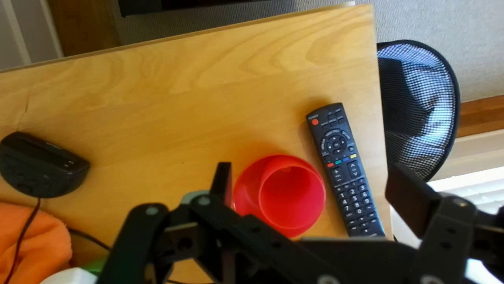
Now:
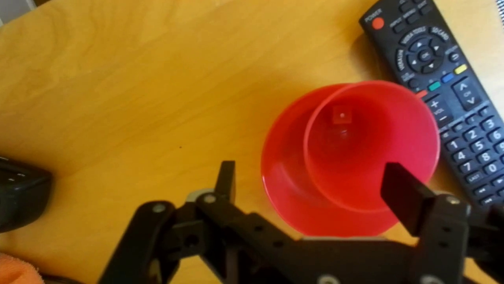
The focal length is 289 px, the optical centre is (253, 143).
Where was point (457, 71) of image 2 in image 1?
[351, 156]
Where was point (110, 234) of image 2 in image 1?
[122, 208]
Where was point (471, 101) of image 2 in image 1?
[355, 174]
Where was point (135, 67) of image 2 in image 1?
[163, 107]
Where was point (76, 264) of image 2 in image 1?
[93, 225]
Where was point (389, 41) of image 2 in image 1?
[319, 132]
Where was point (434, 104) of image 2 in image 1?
[336, 171]
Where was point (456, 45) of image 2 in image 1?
[353, 143]
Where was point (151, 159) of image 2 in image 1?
[161, 166]
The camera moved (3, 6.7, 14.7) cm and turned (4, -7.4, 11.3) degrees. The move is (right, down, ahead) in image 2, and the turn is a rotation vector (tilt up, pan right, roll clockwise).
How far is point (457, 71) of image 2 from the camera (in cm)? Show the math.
Match in image 1: (351, 156)
Lens distortion: small
Corrected for the turn = (351, 156) rotated by (-4, 7.4, -11.3) degrees = (398, 153)
Parallax in y = 153 - 71 = 82 px
Pixels from centre = 153 - 143 = 10 px
Depth = (focal length * move down - pixels from centre * move ahead) / parallax = (289 * 6.7 - 10 * 14.7) / 82 = (1936.3 - 147) / 82 = 1789.3 / 82 = 21.8 cm
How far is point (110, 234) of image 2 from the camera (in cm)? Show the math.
Match in image 1: (122, 208)
Lens distortion: small
Corrected for the turn = (122, 208) rotated by (-4, 7.4, -11.3) degrees = (179, 246)
Parallax in x = 179 - 110 = 69 px
Pixels from centre = 179 - 253 = -74 px
Depth = (focal length * move right - pixels from centre * move ahead) / parallax = (289 * 3 - (-74) * 14.7) / 69 = (867 - (-1087.8)) / 69 = 1954.8 / 69 = 28.3 cm
